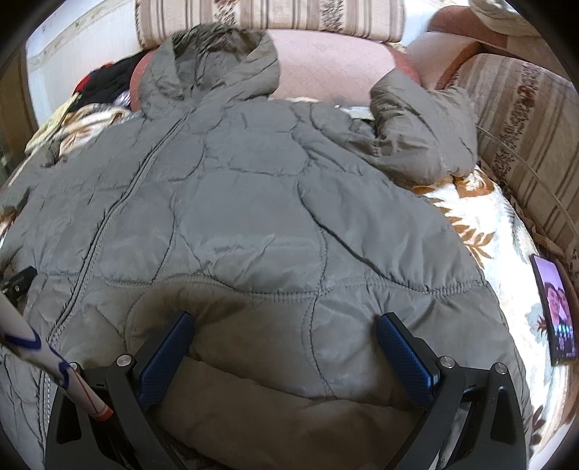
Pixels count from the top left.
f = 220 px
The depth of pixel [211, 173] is 165mm.
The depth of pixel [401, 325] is 83mm.
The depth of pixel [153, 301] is 95mm.
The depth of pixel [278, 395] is 73mm.
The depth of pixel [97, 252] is 110mm.
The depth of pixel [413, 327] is 91mm.
